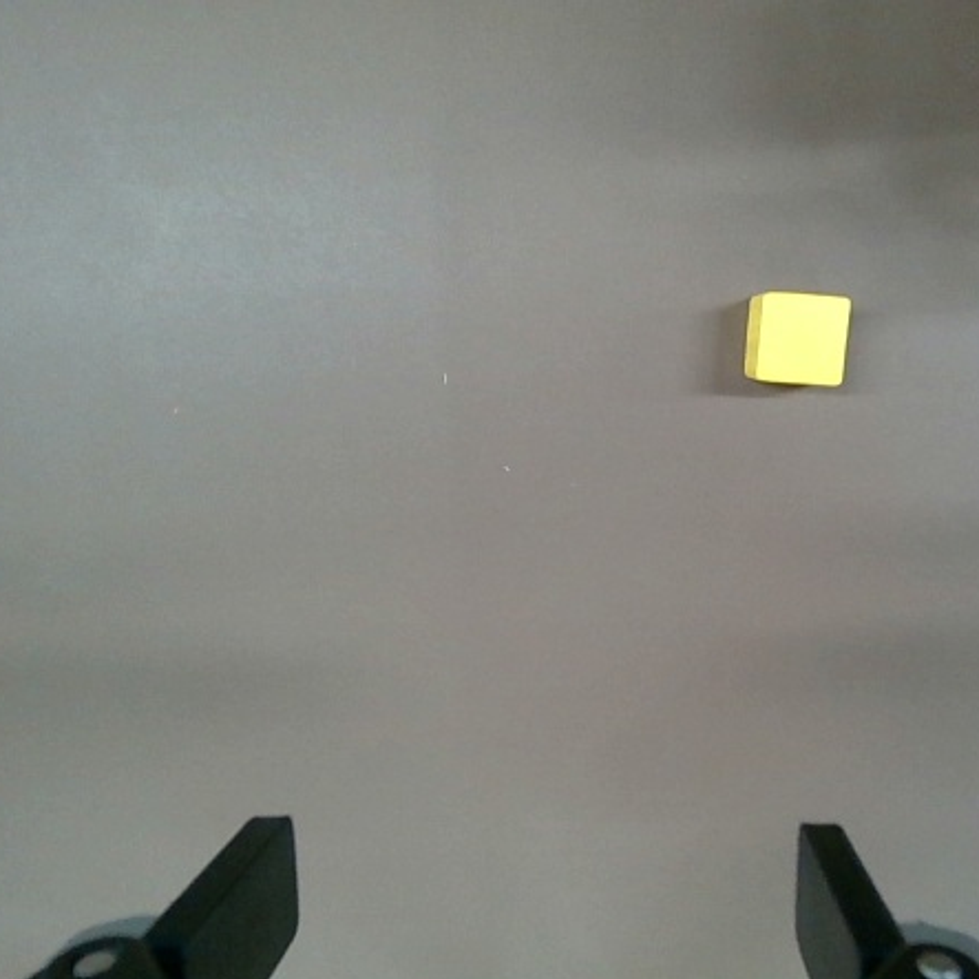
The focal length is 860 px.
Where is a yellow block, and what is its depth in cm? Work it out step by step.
Position in the image: (794, 330)
Endpoints: (747, 335), (844, 342)
Size in pixels = √((844 - 747)² + (342 - 335)²) = 97 px
Actual size ≈ 5.4 cm
Depth = focal length · actual size / size in pixels = 860 · 5.4 / 97 = 47.9 cm
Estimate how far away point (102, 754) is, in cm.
59.3
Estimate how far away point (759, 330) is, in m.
0.484
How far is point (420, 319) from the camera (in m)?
0.528
